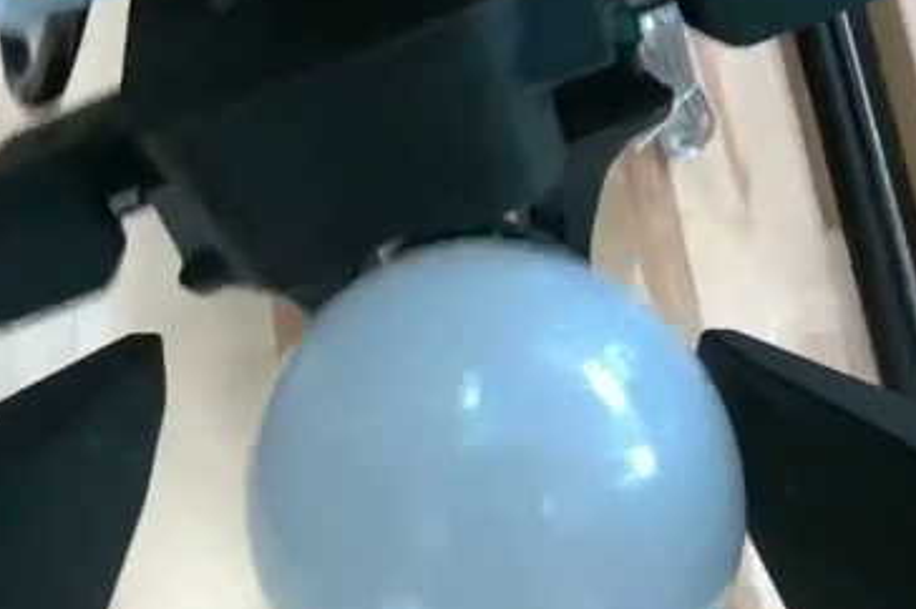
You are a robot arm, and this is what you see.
teleop check: sideways distance from claw to the pale frosted lightbulb @ 497,449?
Best guess: 2 mm to the right.
